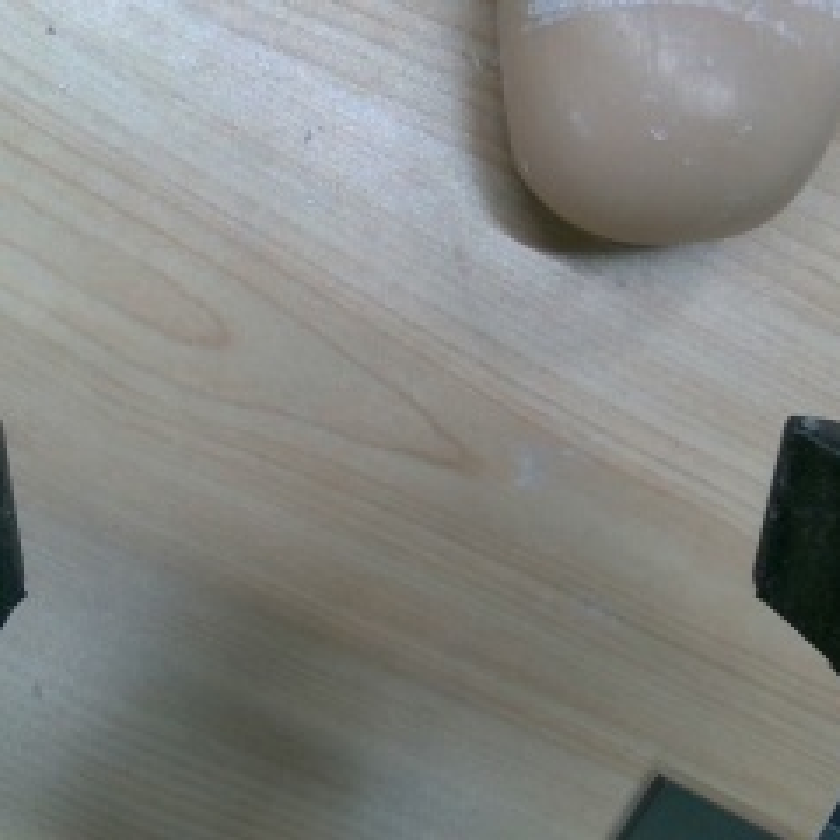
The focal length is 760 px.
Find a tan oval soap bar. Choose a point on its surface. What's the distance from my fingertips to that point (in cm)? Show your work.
Where the fingertips would meet: at (404, 478), depth ≈ 11.2 cm
Tan oval soap bar: at (673, 96), depth ≈ 10.7 cm
Ahead = object depth - fingertip depth = 10.7 - 11.2 = -0.5 cm
Right of the fingertips ≈ 3.8 cm
Down from the fingertips ≈ -5.4 cm
Total distance = √(ahead² + right² + down²) = √((-0.5)² + 3.8² + (-5.4)²) = 6.6 cm
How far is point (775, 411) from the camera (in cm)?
14.0
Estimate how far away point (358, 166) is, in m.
0.13
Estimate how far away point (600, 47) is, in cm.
10.6
